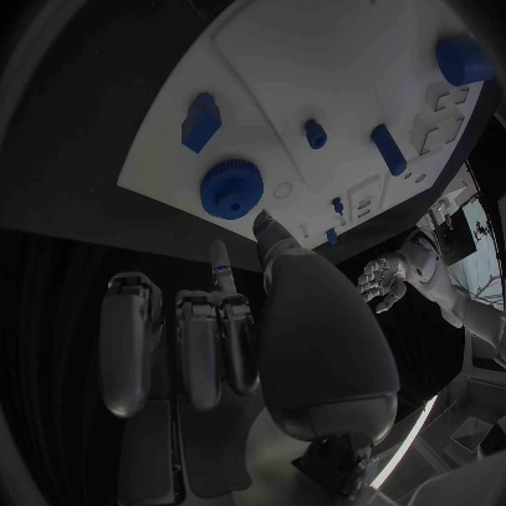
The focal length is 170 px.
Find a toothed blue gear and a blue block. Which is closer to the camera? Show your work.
Toothed blue gear: at (231, 188), depth ≈ 12.9 cm
Blue block: at (203, 119), depth ≈ 6.5 cm
Compare the depths: 6.5 < 12.9
Closer to the camera: blue block
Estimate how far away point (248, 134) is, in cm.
10.7
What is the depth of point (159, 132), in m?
0.081
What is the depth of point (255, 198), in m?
0.151
